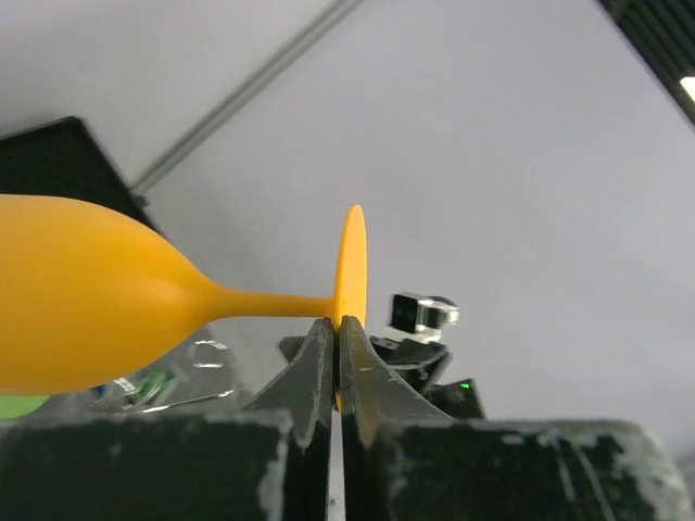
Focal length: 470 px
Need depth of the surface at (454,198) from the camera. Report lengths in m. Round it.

0.86 m

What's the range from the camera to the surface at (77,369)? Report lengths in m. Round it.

0.15 m

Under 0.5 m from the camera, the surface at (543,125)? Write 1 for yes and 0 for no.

0

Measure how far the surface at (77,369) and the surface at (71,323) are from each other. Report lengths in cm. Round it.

2 cm

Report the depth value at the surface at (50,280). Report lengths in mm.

146 mm

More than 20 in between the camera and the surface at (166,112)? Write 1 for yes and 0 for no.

1

